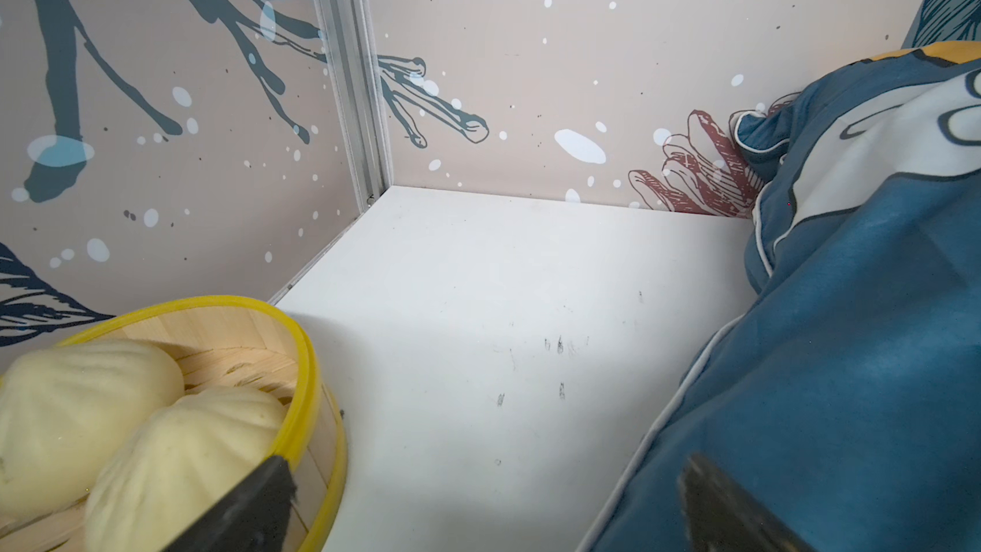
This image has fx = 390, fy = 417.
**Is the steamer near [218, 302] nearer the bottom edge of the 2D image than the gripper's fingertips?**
No.

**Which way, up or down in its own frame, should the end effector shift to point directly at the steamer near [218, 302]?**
Move the gripper down.

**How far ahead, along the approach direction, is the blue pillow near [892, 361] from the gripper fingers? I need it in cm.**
Roughly 2.8 centimetres ahead of the tips.

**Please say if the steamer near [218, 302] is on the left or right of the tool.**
Going by the photo, left.

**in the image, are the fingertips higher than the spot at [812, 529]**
Yes.

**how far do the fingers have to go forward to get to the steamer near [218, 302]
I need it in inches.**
It's 5.2 inches.

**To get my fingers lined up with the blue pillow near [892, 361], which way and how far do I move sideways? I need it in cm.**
12.4 centimetres to the right, approximately.

